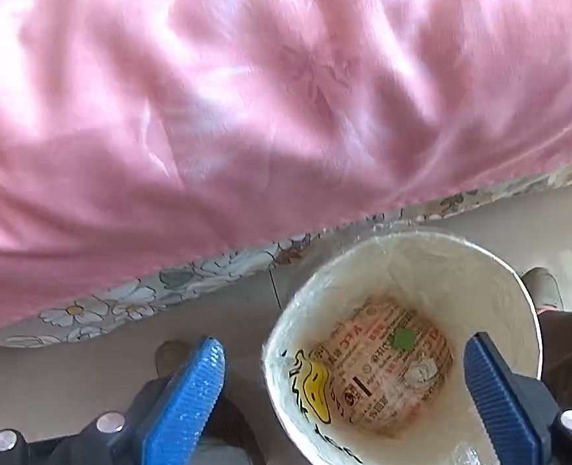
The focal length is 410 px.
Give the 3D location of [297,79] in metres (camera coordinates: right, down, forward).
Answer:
(0.004, -0.065, 0.162)

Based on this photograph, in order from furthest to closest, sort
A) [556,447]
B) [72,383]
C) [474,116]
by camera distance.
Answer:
[72,383] → [474,116] → [556,447]

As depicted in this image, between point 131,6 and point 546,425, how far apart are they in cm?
20.3

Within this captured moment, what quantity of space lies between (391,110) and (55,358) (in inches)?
28.73

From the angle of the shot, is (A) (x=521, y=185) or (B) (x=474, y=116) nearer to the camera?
(B) (x=474, y=116)

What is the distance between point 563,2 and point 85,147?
9.57 inches

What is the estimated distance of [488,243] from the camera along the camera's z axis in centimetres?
62.8

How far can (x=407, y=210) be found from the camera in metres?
0.35

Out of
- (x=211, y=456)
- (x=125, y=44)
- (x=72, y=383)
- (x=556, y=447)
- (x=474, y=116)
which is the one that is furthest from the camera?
(x=72, y=383)

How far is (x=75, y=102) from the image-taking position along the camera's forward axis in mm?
151

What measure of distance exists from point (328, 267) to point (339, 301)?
0.353ft

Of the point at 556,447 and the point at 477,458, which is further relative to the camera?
the point at 477,458

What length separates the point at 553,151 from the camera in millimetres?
228

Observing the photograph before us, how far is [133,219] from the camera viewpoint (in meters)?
0.19

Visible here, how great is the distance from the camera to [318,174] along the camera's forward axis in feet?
0.62

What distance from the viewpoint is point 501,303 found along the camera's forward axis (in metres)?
0.36

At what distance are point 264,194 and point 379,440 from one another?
0.43 metres

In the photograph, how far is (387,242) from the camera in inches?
13.98

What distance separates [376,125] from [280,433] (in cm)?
53.8

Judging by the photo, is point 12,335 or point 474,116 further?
point 12,335

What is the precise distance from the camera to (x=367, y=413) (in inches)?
21.85

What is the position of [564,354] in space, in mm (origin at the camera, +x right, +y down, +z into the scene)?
(329, 149, 382)

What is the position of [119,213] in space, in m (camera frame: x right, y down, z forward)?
(-0.081, -0.009, 0.182)
